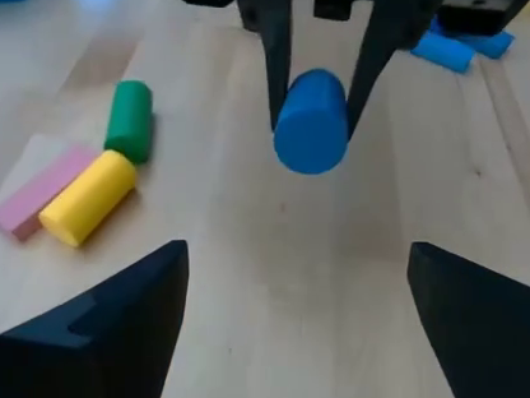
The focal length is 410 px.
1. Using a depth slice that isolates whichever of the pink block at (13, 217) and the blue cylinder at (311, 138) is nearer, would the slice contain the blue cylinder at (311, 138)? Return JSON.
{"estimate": "yes"}
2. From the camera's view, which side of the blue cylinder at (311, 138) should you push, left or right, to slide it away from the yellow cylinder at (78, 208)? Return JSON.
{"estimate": "left"}
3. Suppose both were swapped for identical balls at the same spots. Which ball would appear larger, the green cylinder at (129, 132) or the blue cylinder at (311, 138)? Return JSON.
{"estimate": "the blue cylinder"}
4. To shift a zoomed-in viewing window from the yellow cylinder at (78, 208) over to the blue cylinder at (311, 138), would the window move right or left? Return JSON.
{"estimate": "right"}
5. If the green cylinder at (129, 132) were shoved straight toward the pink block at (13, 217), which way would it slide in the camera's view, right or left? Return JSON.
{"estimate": "left"}
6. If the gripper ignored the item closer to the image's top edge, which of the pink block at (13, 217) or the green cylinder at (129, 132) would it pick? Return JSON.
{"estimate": "the pink block"}
